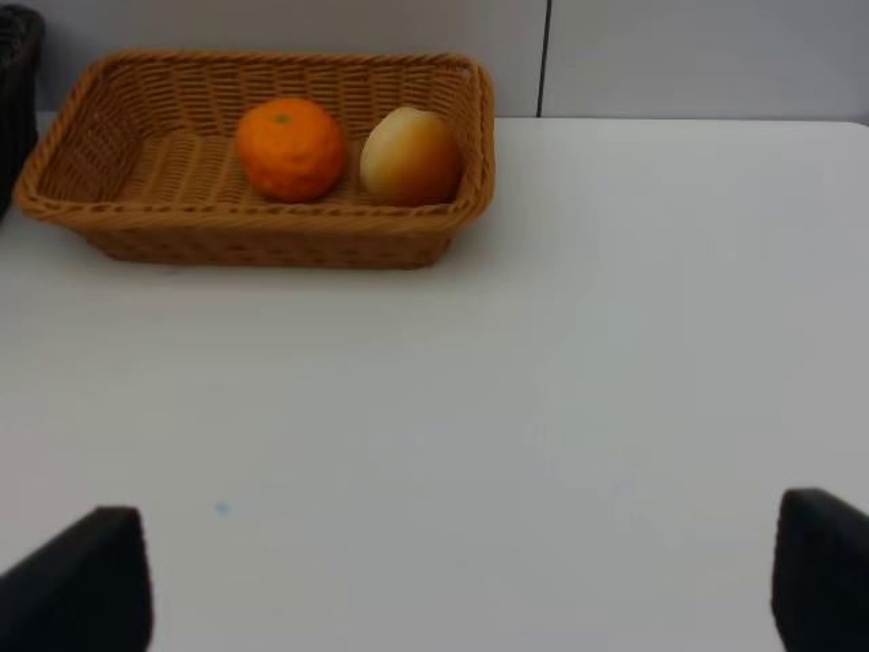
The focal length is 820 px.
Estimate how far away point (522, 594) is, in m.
0.40
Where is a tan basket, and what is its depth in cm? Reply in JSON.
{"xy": [133, 169], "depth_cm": 62.5}
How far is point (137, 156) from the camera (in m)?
0.64
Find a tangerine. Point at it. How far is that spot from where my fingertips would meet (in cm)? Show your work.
Where the fingertips would meet: at (464, 541), depth ~ 12.0 cm
Tangerine: at (288, 139), depth ~ 55.7 cm
Forward = object depth - fingertip depth = 55.7 - 12.0 = 43.7 cm
Right of the fingertips ~ -10.2 cm
Down from the fingertips ~ -16.1 cm
Straight-line distance = sqrt(forward**2 + right**2 + down**2) = sqrt(43.7**2 + (-10.2)**2 + (-16.1)**2) = 47.7 cm
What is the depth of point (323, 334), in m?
0.52
